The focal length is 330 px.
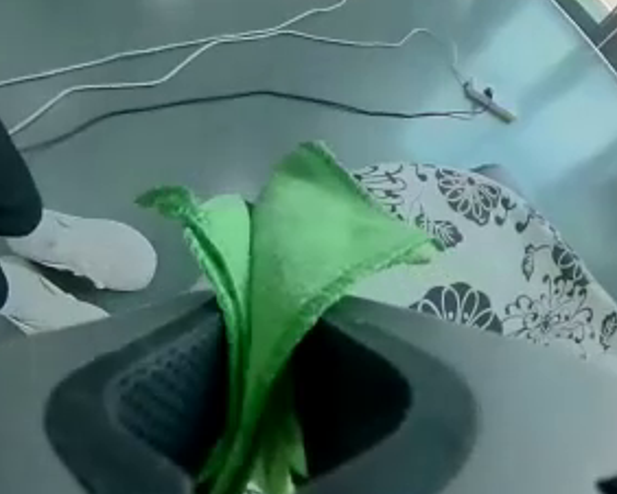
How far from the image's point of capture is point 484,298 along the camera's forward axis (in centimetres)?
23.2

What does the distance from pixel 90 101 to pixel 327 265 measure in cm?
71.5

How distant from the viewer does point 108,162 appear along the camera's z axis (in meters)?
0.56

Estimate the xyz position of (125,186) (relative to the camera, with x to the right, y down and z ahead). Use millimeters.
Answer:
(-344, -97, 563)

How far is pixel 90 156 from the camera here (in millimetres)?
543

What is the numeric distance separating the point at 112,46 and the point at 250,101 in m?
0.37

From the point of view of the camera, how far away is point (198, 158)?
626 millimetres

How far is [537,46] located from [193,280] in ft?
6.51

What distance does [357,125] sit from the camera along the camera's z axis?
31.29 inches

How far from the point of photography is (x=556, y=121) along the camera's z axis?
3.943 feet

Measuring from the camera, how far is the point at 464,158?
2.976ft

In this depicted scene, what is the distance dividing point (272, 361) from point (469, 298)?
0.17 meters

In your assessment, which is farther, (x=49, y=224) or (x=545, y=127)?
(x=545, y=127)

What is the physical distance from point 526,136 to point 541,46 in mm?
901

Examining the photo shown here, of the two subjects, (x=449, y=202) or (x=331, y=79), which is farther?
(x=331, y=79)

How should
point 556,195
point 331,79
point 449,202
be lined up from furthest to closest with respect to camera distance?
point 556,195, point 331,79, point 449,202

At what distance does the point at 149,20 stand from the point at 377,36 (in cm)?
72.5

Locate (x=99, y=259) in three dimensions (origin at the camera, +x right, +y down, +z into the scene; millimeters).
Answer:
(-326, 37, 478)

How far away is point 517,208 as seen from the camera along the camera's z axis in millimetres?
257

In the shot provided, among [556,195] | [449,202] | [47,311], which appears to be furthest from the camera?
[556,195]

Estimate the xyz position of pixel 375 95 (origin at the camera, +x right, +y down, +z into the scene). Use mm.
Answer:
(197, -410, 845)

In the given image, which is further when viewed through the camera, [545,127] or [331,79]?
[545,127]

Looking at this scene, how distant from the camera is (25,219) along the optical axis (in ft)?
1.11
